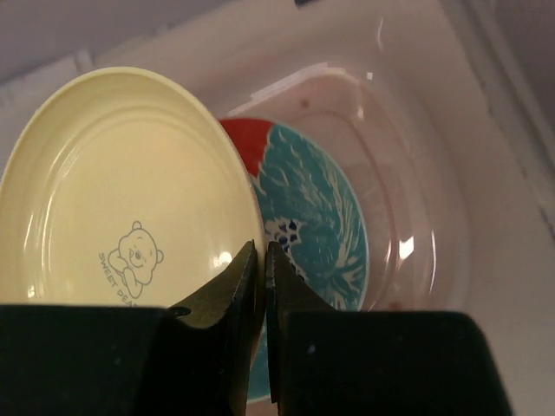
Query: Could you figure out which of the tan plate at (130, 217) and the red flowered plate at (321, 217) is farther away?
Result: the red flowered plate
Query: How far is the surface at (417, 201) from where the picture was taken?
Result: around 10.4 inches
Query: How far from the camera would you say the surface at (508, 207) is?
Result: around 9.8 inches
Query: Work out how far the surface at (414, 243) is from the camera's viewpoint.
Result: around 10.3 inches
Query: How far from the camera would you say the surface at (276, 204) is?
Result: around 10.4 inches
